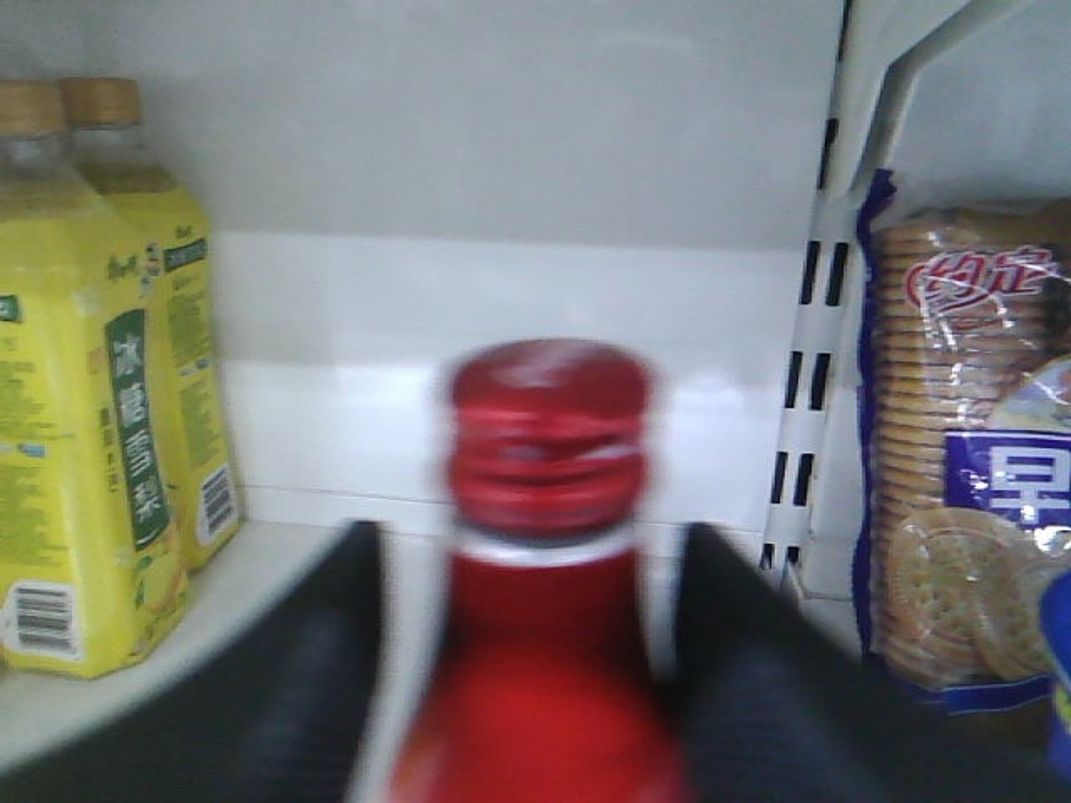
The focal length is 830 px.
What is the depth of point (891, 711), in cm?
7.3
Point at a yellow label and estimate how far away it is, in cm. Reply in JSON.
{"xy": [91, 561], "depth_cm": 30.3}
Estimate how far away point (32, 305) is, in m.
0.269
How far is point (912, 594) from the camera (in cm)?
29.9
